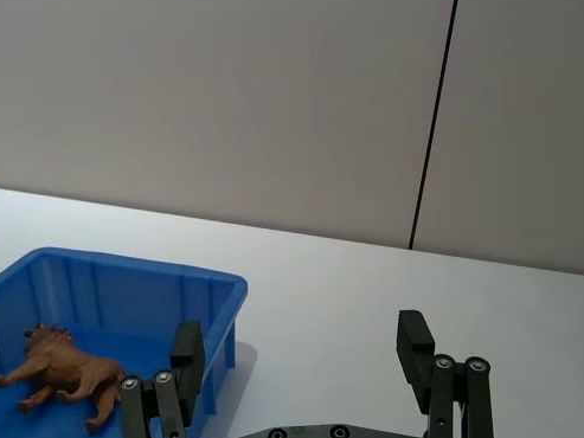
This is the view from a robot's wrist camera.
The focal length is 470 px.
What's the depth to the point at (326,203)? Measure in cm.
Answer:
55.4 cm
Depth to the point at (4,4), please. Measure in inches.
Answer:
20.5 in
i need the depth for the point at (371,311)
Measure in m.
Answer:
0.442 m
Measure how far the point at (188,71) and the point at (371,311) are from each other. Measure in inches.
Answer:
12.8 in
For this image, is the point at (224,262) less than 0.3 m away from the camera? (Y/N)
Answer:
N
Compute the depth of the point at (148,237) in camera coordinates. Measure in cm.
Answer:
54.2 cm
